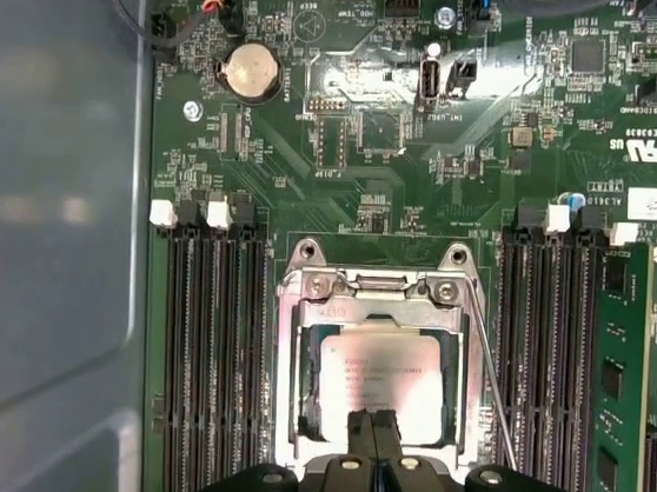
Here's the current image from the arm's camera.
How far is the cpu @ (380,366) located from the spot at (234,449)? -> 2.6 inches
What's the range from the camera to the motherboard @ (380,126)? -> 6.8 inches
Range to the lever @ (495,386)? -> 6.6 inches
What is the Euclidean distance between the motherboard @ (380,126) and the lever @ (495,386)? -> 4.1 inches
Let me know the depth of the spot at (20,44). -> 4.7 inches
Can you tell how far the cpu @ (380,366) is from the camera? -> 6.6 inches
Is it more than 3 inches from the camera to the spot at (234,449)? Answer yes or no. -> yes
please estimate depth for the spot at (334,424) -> 6.6 inches
